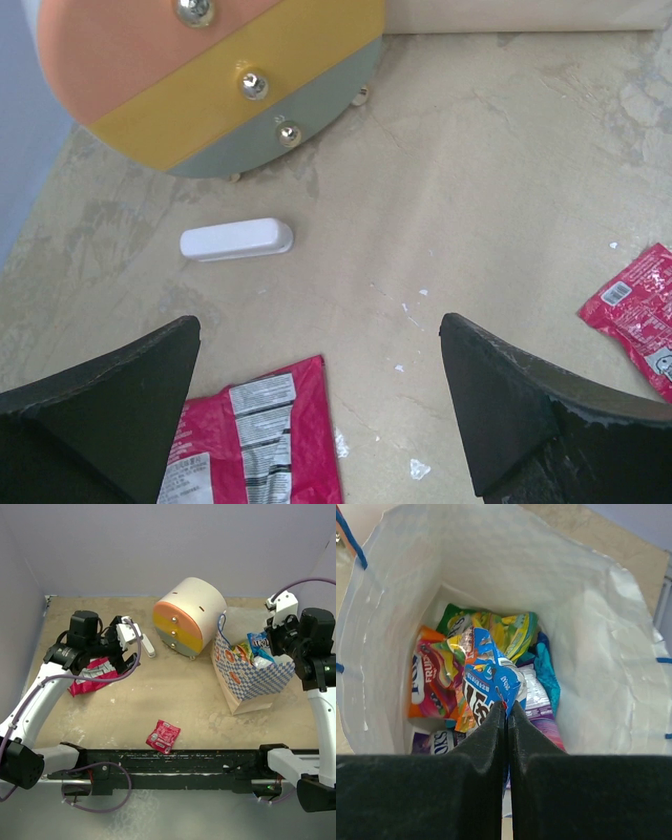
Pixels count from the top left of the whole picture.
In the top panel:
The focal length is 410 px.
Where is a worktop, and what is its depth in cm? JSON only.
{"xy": [493, 189], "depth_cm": 37.7}
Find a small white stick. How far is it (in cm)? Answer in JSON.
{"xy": [236, 237], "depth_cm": 38.0}
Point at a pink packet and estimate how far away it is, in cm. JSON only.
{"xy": [263, 442], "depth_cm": 35.5}
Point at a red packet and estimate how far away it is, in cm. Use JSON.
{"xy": [640, 316], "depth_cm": 32.4}
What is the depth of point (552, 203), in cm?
36.3
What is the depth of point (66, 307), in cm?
45.7
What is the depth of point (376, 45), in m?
0.333
